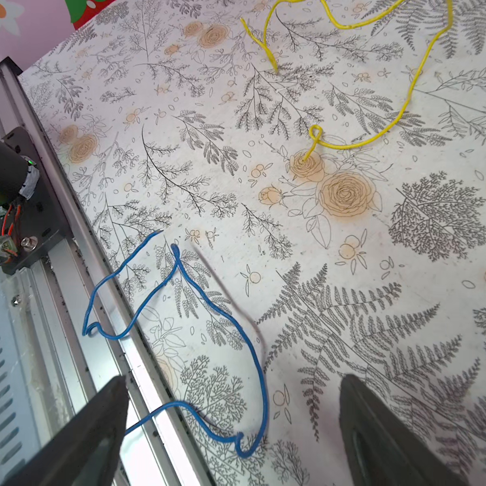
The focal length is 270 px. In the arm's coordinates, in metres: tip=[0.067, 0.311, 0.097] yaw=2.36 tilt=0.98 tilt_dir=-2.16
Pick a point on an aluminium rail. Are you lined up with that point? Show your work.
Aluminium rail: pixel (85, 269)
Going straight down, the gripper lands at: (269, 390)
Error right in the image ≈ -0.166 m
Error up in the image ≈ 0.093 m
Image right, in the arm's axes = (cos(yaw), sin(yaw)) = (cos(2.36), sin(2.36)) = (-0.710, 0.704)
Image up, in the arm's axes = (-sin(yaw), cos(yaw)) = (-0.704, -0.710)
Move = error right · image right + error up · image up = -0.166 · (-0.710, 0.704) + 0.093 · (-0.704, -0.710) = (0.052, -0.183) m
Target = tip + move = (0.067, 0.311) + (0.052, -0.183) = (0.119, 0.128) m
Distance to move = √(0.052² + (-0.183)²) = 0.190 m
Lined up (within 0.02 m)? 0.190 ≥ 0.02, so no
